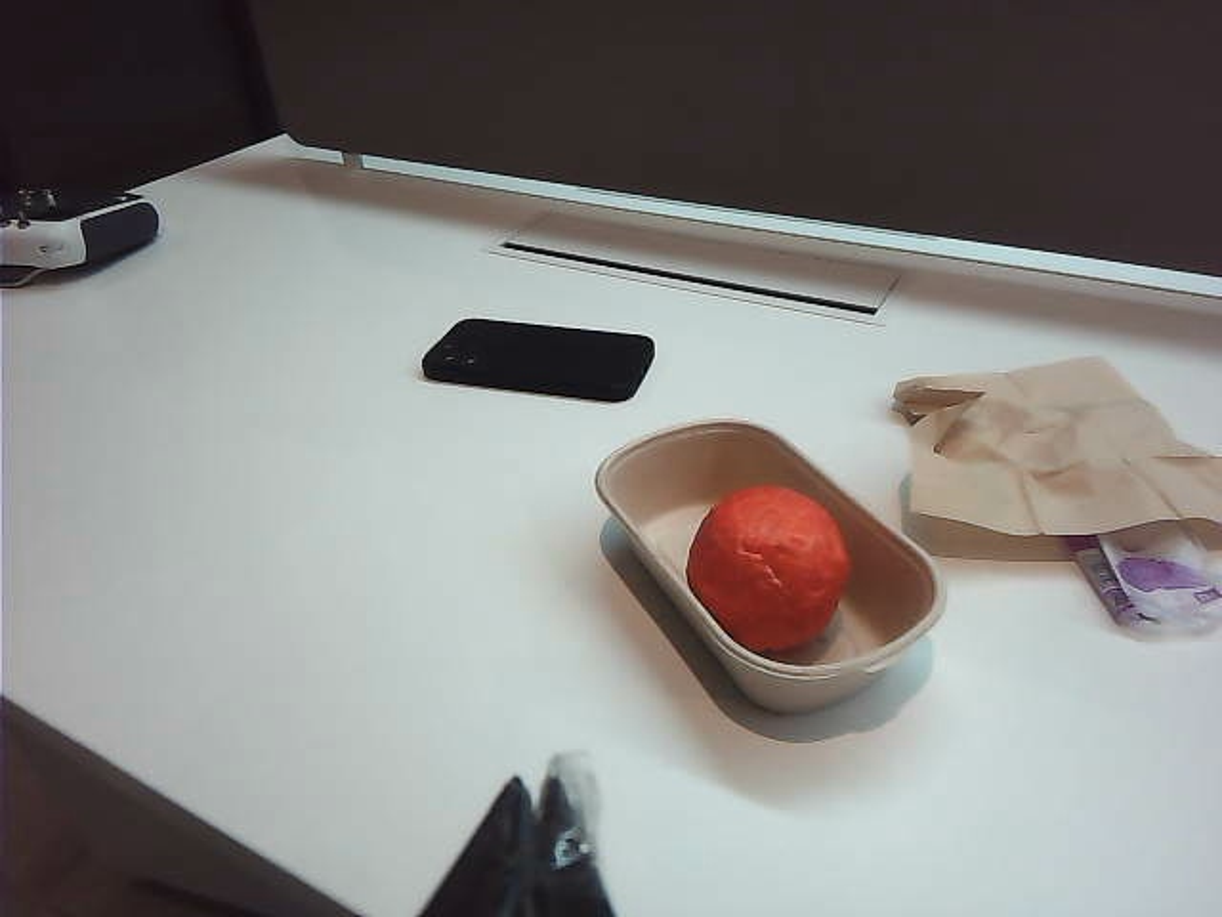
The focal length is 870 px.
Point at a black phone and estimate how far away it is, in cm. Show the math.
Location: (482, 352)
Edge pixels: (429, 347), (646, 370)
Size in the image = √((646 − 429)² + (370 − 347)²) = 218 px
Physical size ≈ 16.9 cm
Depth = focal length × physical size / size in the image = 870 × 16.9 / 218 = 67.4 cm
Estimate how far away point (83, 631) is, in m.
0.45
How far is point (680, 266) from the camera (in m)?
0.80
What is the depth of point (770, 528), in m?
0.39
